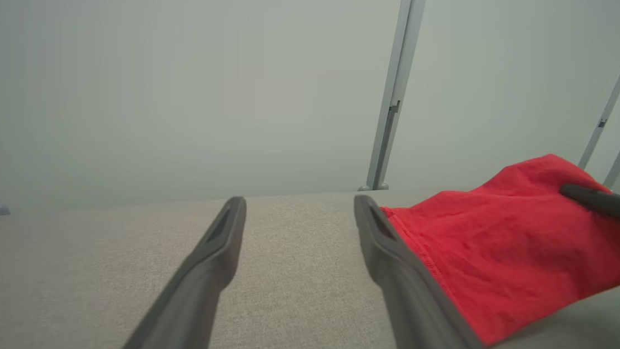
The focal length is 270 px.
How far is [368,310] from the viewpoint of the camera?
0.246 metres

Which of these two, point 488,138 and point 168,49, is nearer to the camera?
point 168,49

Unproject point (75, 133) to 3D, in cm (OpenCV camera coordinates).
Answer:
(-49.7, -8.8, 56.1)

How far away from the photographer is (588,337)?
0.807 ft

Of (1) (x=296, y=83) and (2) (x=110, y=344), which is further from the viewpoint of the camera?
(1) (x=296, y=83)

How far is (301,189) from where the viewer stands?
2.603ft

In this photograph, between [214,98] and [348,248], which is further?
[214,98]

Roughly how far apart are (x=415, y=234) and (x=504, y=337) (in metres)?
0.115

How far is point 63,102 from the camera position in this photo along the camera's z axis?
535 mm

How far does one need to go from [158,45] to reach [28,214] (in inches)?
15.29

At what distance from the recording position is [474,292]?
24.4cm

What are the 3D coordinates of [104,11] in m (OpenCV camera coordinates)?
(-0.389, -0.311, 0.505)

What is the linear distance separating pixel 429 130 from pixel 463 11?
332 millimetres

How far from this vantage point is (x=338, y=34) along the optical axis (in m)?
0.671

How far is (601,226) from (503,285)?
0.107m

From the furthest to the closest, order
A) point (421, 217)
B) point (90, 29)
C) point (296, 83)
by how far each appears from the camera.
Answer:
point (296, 83), point (90, 29), point (421, 217)

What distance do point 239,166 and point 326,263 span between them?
47.2cm

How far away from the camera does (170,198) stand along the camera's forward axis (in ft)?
2.221

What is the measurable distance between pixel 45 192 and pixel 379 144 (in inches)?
33.56

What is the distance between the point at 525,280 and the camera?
24.1cm

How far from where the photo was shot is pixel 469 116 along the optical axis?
898mm

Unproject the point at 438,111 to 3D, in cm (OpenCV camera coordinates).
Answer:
(39.9, -19.5, 85.2)

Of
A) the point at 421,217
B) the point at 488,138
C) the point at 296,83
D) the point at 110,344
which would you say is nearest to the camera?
the point at 110,344
